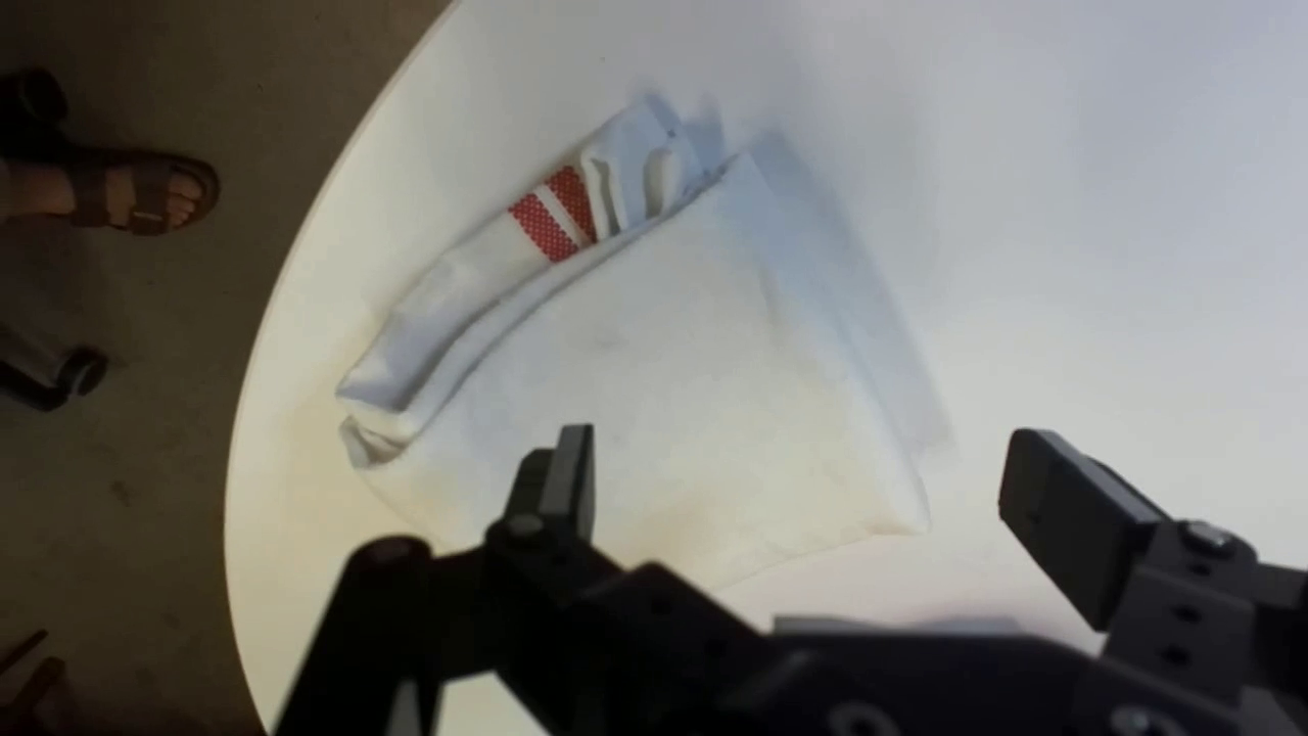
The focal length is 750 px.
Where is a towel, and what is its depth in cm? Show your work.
Pixel: (674, 338)
Endpoints: (349, 450), (858, 314)
Span in the image = sqrt((858 - 349)**2 + (450 - 314)**2) = 527 px
True span ~ 20.9 cm
Distance = focal length * true span / span in the image = 750 * 20.9 / 527 = 29.7 cm
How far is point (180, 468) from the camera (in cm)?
129.3
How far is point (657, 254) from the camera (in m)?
0.264
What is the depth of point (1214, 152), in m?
0.243
